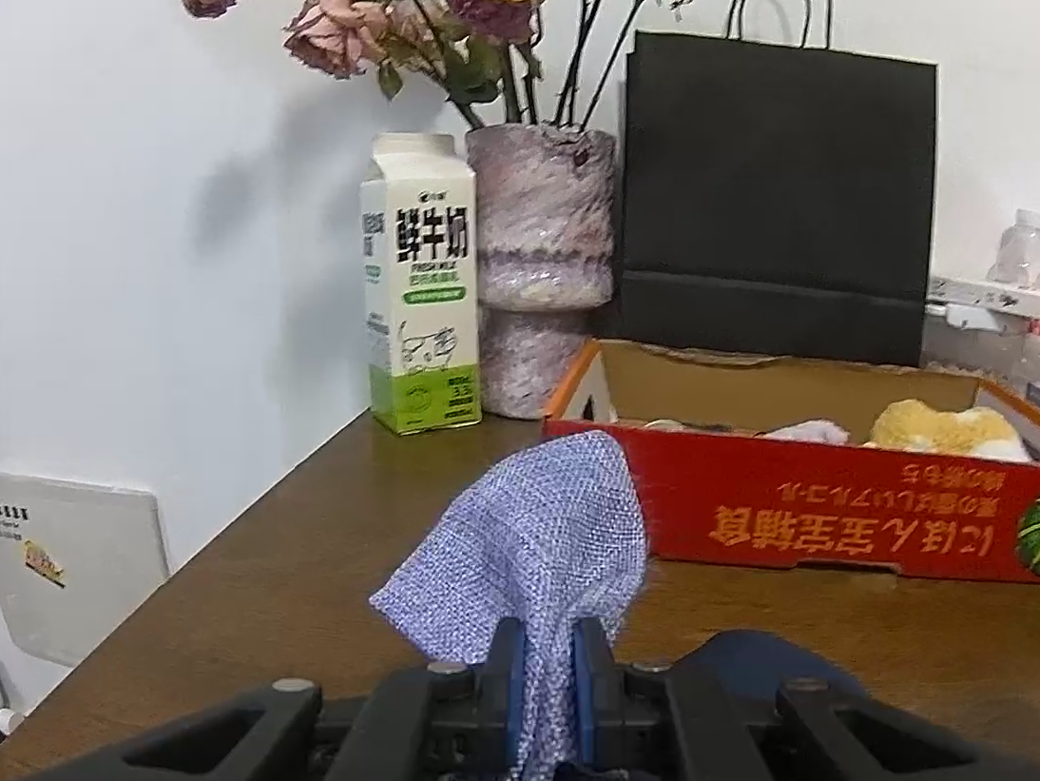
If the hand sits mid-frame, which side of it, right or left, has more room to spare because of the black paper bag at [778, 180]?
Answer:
left
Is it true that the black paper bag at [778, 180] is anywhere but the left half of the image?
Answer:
yes
